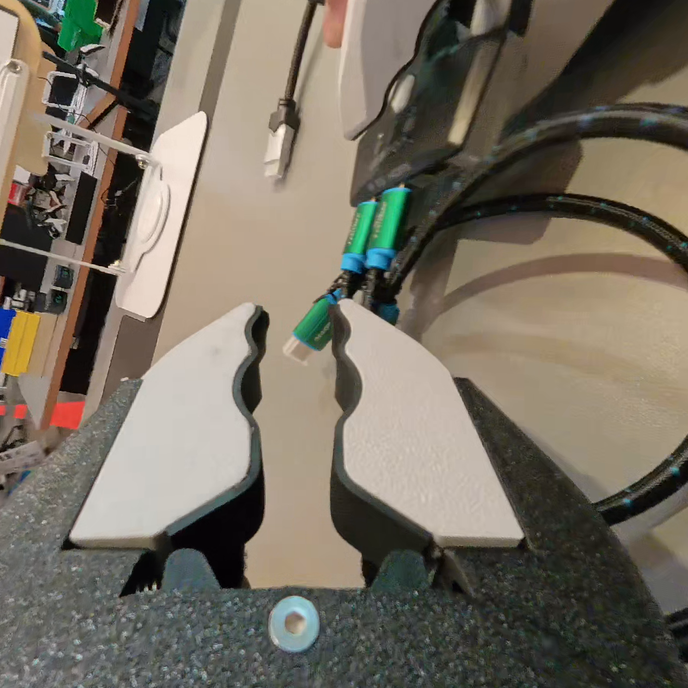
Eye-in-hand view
- Give me the range from the camera to the black hub box located at (409,142). Round it. Reply in plain English.
- Depth: 6 inches.
- Which one is deeper in the image, pixel (132,143) or pixel (355,483)? Reply in plain English.
- Pixel (132,143) is farther.
- how far away is pixel (579,464) from the camera in this shot
Round it. Reply in plain English.
- Pixel (579,464) sits about 6 inches away.
- What distance is pixel (295,113) from the camera at? Round it. Reply in plain English.
- I'd say 12 inches.
- Give me the range from the camera to pixel (191,469). Round it. Reply in plain English.
- That's 3 inches.
